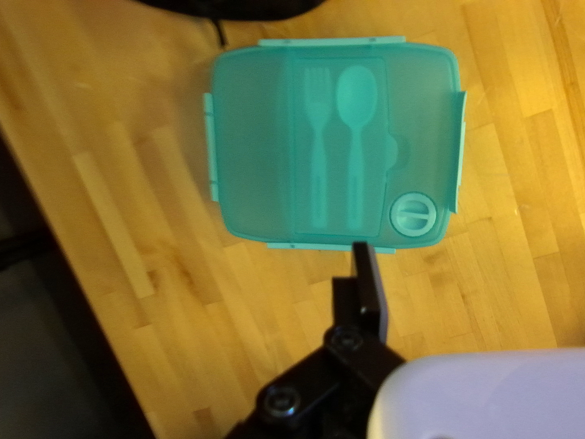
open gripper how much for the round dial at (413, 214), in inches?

1.7 in

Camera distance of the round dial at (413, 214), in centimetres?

39.9 cm

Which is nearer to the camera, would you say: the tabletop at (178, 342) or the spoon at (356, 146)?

The spoon

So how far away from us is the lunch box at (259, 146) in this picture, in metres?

0.414 m

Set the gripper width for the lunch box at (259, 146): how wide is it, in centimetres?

24.5 cm

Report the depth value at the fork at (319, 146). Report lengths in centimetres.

40.0 cm

